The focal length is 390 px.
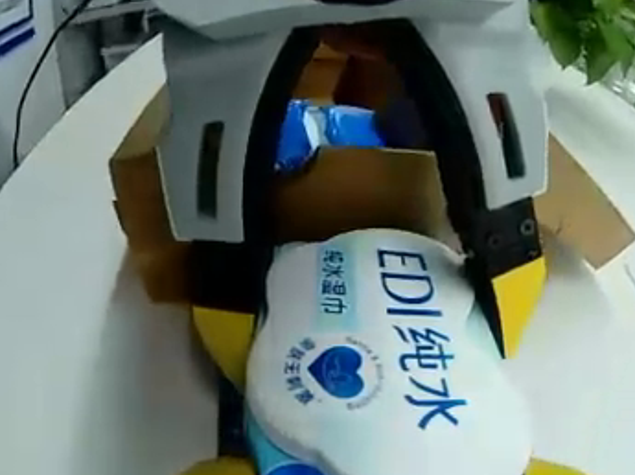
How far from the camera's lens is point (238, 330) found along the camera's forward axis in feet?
0.39

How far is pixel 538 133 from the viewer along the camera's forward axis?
9.5cm

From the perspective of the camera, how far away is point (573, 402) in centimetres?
16.1

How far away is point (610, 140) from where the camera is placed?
0.48m

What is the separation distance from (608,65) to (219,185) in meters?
0.61

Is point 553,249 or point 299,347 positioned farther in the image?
point 553,249

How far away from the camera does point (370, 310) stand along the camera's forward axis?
108 mm

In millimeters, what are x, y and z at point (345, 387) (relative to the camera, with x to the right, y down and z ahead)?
(6, 35, 87)

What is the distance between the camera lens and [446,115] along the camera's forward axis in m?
0.10

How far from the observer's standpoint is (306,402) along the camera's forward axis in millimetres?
84

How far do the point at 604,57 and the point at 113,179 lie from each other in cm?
61.9

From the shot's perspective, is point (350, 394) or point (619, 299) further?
point (619, 299)

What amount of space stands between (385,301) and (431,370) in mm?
27

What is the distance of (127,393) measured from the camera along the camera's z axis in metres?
0.16

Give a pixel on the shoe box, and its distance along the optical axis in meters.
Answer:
(335, 194), 0.166 meters

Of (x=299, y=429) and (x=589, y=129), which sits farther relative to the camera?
(x=589, y=129)

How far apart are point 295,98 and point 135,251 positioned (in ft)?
0.99

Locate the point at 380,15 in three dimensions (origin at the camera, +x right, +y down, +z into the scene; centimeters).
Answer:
(1.2, -5.0, 7.6)
